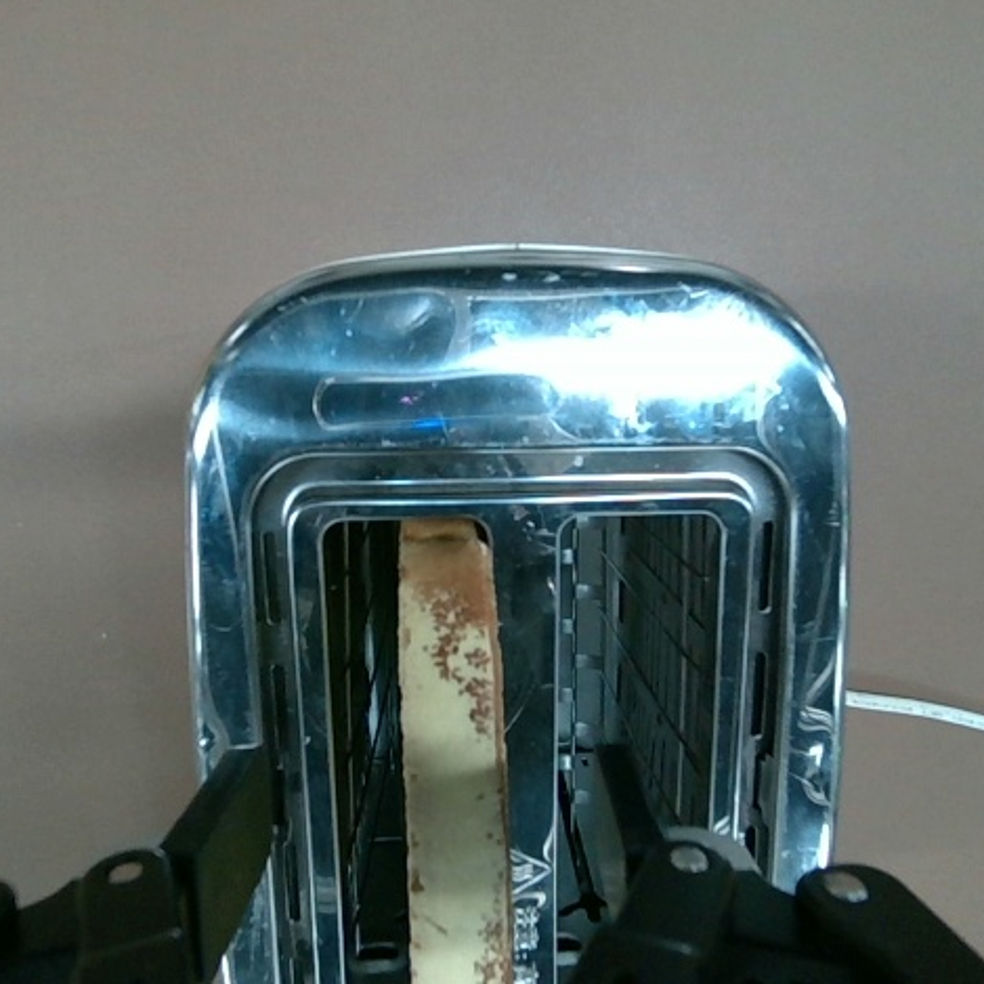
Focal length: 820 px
claw alignment to the toast seen at (439,867) - 0.3 centimeters right, 0.7 centimeters down
